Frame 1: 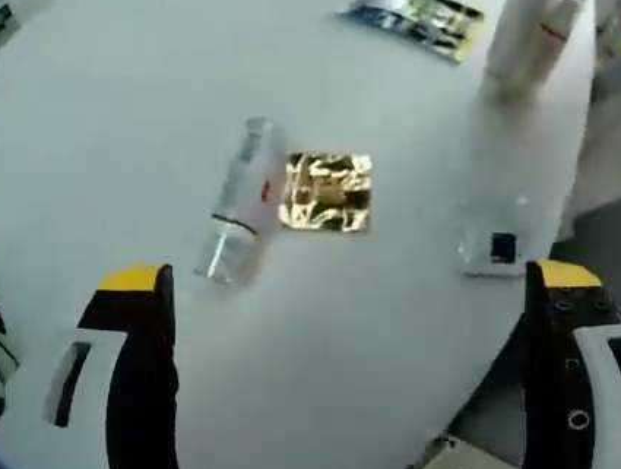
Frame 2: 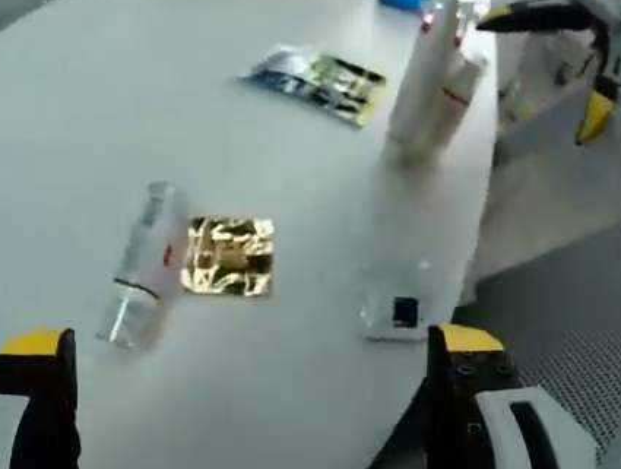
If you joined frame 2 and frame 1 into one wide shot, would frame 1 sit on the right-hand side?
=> no
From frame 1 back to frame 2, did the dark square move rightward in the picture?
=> no
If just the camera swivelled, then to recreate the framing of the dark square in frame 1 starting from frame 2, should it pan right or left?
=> left
